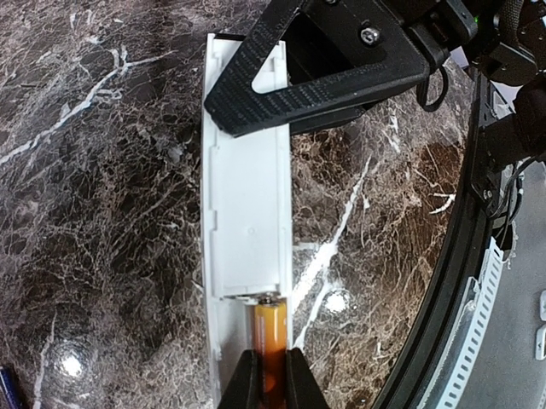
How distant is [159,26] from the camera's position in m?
0.218

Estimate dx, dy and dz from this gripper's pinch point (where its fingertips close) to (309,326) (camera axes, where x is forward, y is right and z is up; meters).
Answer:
(0.105, 0.029, -0.033)

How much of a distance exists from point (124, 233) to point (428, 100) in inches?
14.02

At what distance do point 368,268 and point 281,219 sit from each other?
0.159 meters

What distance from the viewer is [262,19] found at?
8.5 centimetres

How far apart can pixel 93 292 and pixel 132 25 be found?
22.3 centimetres

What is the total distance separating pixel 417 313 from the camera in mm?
230

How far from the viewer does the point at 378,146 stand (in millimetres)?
259

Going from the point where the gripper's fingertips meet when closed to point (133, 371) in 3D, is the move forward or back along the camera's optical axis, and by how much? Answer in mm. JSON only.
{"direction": "forward", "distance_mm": 61}

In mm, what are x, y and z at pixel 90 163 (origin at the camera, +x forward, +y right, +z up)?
(176, -121, 29)

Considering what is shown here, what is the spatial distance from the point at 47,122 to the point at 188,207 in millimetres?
130

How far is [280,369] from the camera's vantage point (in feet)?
0.273

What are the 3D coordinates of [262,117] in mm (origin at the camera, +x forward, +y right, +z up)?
(88, -1, 27)

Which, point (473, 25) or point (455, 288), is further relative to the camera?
point (455, 288)

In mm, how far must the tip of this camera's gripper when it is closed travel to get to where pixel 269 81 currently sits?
96

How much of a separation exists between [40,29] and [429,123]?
0.424m

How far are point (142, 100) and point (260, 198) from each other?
160 millimetres

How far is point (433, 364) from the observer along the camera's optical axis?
22.3 cm

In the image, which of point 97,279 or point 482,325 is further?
point 482,325

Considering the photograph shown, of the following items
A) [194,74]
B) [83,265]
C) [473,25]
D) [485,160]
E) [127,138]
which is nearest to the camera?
[473,25]

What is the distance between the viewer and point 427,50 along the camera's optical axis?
0.087 meters

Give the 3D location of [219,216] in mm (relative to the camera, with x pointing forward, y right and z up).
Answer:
(89, -14, -3)

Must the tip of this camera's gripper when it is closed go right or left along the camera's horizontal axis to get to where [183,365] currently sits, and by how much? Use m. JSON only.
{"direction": "left", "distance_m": 0.055}

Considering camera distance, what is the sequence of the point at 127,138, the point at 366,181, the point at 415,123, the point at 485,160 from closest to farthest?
the point at 127,138 < the point at 366,181 < the point at 415,123 < the point at 485,160

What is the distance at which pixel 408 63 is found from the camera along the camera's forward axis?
0.287 ft

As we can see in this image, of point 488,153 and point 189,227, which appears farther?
point 488,153

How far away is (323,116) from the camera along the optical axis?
12.8 cm
